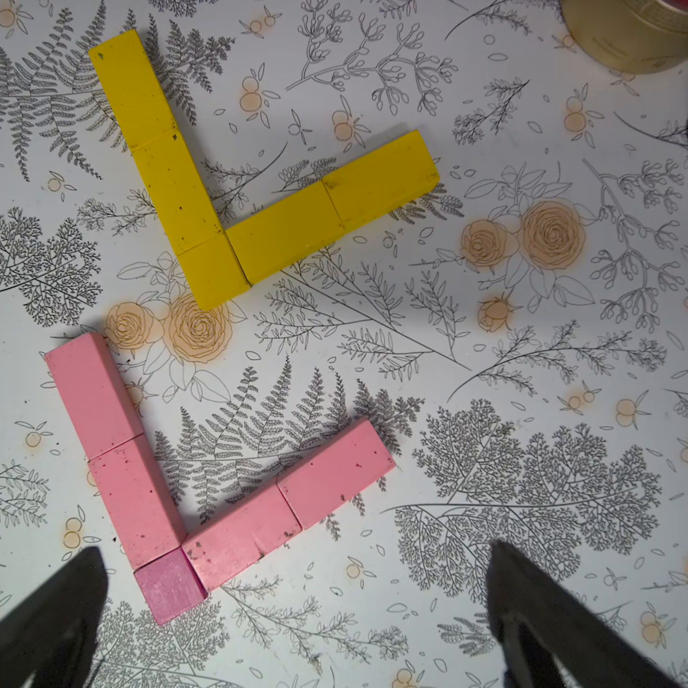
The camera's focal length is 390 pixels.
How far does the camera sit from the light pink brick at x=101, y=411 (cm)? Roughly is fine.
21 cm

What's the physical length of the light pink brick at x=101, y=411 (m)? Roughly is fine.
0.06 m

